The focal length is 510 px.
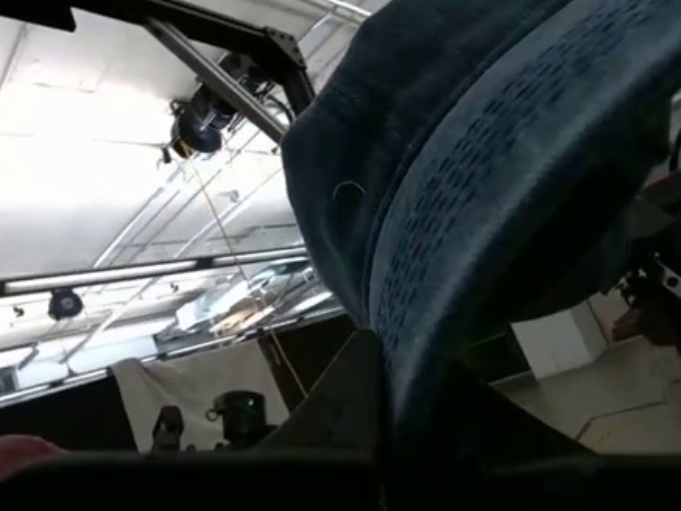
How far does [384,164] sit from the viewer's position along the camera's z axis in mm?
106

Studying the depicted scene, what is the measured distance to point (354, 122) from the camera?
0.369 ft

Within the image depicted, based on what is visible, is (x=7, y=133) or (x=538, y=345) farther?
(x=538, y=345)

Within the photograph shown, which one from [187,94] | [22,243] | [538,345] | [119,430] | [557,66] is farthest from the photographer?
[538,345]

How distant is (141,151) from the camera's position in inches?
116.00

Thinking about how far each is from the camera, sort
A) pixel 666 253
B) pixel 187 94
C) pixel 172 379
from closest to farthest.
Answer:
1. pixel 666 253
2. pixel 172 379
3. pixel 187 94

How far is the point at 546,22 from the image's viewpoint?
0.284 ft

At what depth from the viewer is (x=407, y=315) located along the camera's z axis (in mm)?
84

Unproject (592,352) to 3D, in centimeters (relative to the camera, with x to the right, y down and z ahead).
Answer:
(264.1, 102.1, 523.1)

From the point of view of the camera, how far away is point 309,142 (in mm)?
120

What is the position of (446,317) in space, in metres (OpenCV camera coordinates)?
(0.016, 0.009, 0.076)

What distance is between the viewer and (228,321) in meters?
4.342

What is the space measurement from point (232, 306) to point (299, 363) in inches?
61.07

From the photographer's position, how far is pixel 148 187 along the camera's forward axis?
3252 mm

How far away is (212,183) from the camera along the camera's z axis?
11.484ft

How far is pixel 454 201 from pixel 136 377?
2.388 metres

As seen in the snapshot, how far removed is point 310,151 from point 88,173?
3.182 meters

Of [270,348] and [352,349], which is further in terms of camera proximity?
[270,348]

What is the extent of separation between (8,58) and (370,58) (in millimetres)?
2564

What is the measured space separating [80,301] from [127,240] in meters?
0.702

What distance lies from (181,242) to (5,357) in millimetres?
1655

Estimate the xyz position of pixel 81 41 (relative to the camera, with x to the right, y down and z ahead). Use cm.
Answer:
(-114.0, -94.3, 219.3)

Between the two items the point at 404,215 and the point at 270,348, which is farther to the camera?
the point at 270,348
